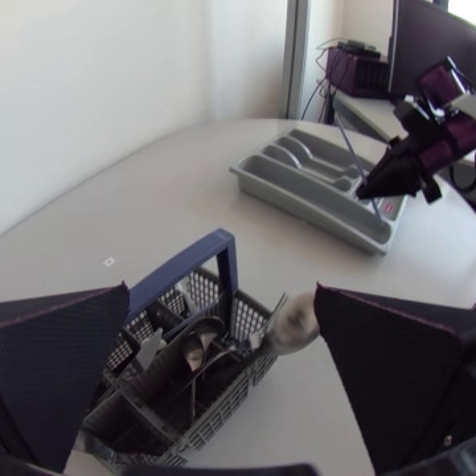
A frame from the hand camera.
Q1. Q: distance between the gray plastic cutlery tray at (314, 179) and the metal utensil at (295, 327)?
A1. I'd say 17.1 inches.

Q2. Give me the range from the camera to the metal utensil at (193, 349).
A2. About 11.0 inches from the camera.

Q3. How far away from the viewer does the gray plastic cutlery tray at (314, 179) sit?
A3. The gray plastic cutlery tray at (314, 179) sits about 23.6 inches away.

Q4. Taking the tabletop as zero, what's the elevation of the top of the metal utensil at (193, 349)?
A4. It reaches 4.2 inches.

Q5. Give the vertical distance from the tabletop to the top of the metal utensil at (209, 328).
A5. It reaches 4.6 inches.

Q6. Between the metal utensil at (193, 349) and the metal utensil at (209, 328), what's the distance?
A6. The distance is about 1.1 inches.

